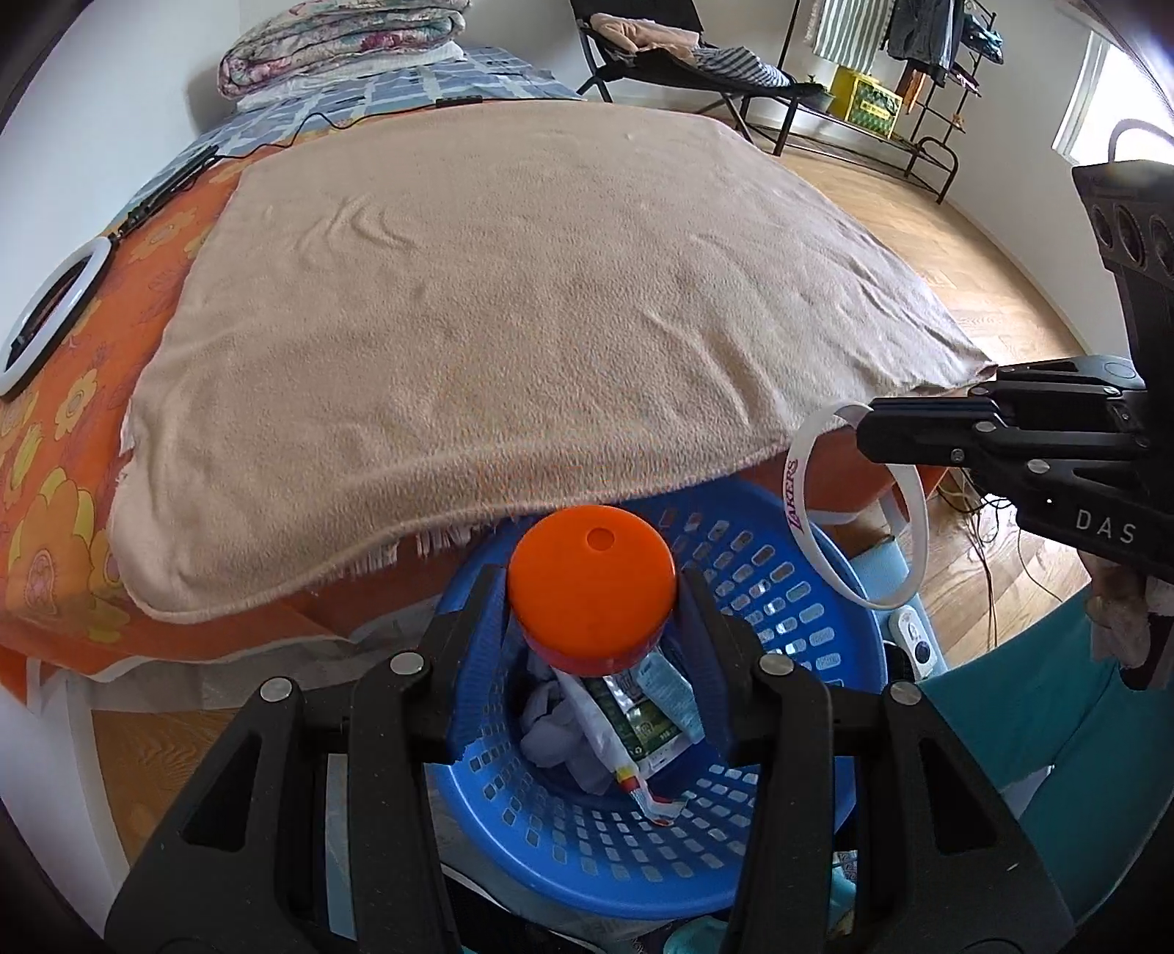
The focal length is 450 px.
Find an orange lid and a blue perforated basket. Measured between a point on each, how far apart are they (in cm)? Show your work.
Orange lid: at (593, 574), depth ≈ 11.4 cm
Blue perforated basket: at (515, 826), depth ≈ 17.6 cm
Gap across the image ≈ 16.4 cm
Depth gap = 17.6 − 11.4 = 6.2 cm
Total distance = √(gap across the image² + depth gap²) = √(16.4² + 6.2²) = 17.5 cm
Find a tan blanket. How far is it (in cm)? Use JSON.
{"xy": [475, 312], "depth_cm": 22.4}
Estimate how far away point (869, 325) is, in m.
0.29
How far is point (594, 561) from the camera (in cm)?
11.6
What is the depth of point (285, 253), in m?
0.24
